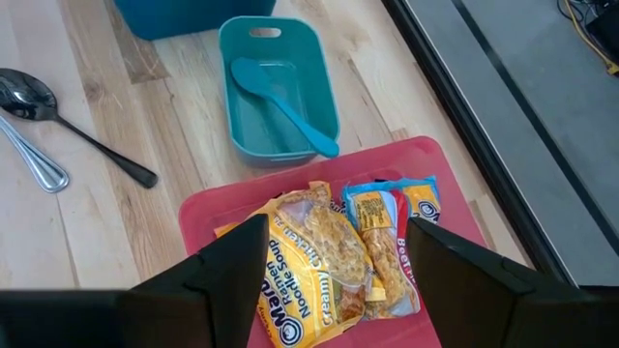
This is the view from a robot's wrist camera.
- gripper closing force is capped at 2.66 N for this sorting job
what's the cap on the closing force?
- the closing force is capped at 2.66 N.
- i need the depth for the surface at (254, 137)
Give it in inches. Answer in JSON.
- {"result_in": 13.5}
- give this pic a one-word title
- packets
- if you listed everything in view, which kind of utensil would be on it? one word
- spoon
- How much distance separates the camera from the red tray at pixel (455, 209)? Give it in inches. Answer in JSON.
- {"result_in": 12.4}
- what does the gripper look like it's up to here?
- handling snack or noodle packets
